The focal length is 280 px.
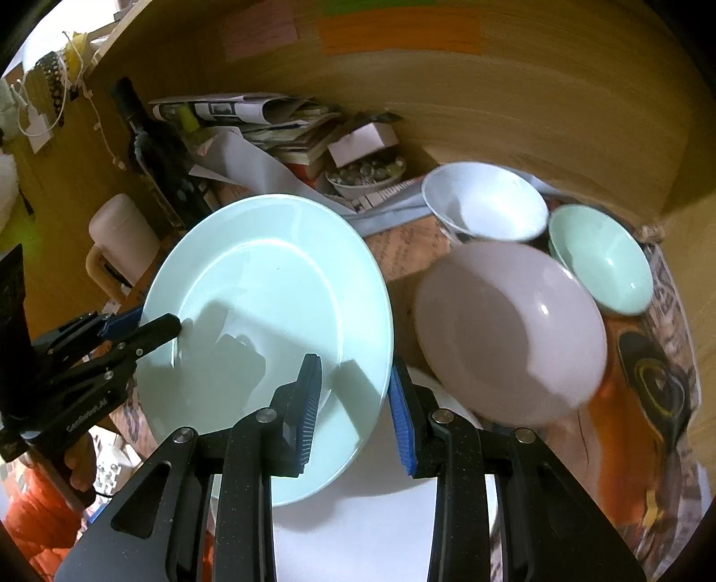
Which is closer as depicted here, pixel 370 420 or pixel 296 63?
pixel 370 420

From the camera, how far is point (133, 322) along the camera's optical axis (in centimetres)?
16.3

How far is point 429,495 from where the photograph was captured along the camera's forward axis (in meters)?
0.15

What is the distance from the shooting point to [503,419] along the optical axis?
137 millimetres

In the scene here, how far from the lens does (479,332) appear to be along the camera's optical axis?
220 mm

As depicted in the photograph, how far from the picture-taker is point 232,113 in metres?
0.26

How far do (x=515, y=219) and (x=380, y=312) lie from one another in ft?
0.84

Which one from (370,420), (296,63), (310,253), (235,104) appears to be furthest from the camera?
(296,63)

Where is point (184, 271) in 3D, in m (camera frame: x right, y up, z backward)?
(-0.111, 0.017, -0.160)

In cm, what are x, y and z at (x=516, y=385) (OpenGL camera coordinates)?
(13.1, -6.9, -18.2)

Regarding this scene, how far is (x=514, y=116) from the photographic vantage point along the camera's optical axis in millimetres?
241

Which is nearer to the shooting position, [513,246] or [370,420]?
[370,420]

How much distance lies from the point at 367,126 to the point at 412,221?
129 mm

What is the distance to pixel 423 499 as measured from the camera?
0.484ft

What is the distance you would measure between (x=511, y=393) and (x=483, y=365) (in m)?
0.04

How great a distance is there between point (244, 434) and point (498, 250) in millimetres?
228

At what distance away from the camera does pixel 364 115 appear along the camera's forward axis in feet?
0.99
